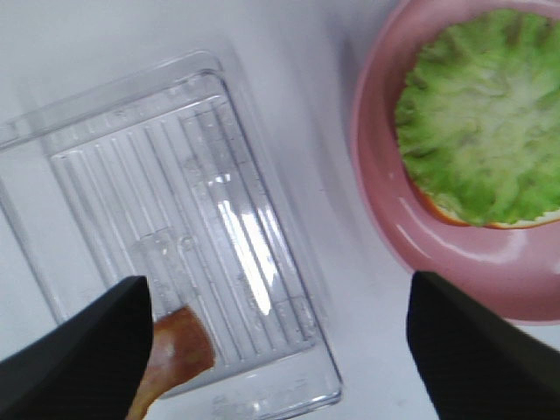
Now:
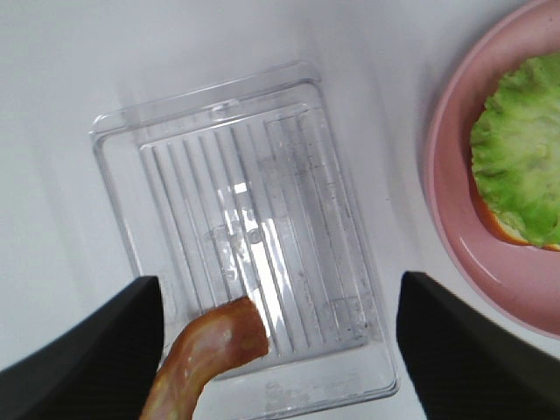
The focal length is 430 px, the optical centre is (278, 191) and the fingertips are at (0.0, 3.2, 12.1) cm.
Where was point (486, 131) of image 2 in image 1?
[409, 109]
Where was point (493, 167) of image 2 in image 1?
[422, 147]
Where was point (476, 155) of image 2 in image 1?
[402, 136]
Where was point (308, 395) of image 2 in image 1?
[254, 408]
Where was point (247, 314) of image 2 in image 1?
[187, 326]
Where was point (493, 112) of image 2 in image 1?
[415, 88]
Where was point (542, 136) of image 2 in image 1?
[469, 109]
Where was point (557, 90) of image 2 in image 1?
[481, 59]
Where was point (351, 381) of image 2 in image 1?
[298, 389]
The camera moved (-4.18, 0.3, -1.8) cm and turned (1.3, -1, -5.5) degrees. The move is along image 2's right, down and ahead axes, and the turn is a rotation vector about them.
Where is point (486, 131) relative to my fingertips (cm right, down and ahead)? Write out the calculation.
Match in image 1: (409, 109)
Lens distortion: small
With the camera's turn undone = (409, 109) rotated by (-1.3, 1, 5.5) degrees = (424, 132)
Shift in x = 424 − 486 = -62 px
Pixels from centre = 424 − 278 = 146 px
Depth = (focal length × move right − pixels from centre × move ahead) ÷ shift = (430 × (-4.18) − 146 × (-1.8)) ÷ (-62) = (-1797.4 − (-262.8)) ÷ (-62) = -1534.6 ÷ (-62) = 24.8 cm
Right of the camera ≈ 11.8 cm
Down from the camera ≈ -3.4 cm
Offset = (right, down, depth) − fingertips = (11.8, -3.4, 24.8) − (0.0, 3.2, 12.1) = (11.8, -6.6, 12.7) cm
If I closed now, would that point be between the fingertips? no
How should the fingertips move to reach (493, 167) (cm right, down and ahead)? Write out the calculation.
Match in image 1: (422, 147)
Lens distortion: small
With the camera's turn undone = (422, 147) rotated by (-1.3, 1, 5.5) degrees = (433, 171)
Shift in x = 433 − 493 = -60 px
Pixels from centre = 433 − 278 = 155 px
Depth = (focal length × move right − pixels from centre × move ahead) ÷ shift = (430 × (-4.18) − 155 × (-1.8)) ÷ (-60) = (-1797.4 − (-279)) ÷ (-60) = -1518.4 ÷ (-60) = 25.3 cm
Right of the camera ≈ 12.5 cm
Down from the camera ≈ -1.4 cm
Offset = (right, down, depth) − fingertips = (12.5, -1.4, 25.3) − (0.0, 3.2, 12.1) = (12.5, -4.6, 13.2) cm
If I closed now, would that point be between the fingertips? no
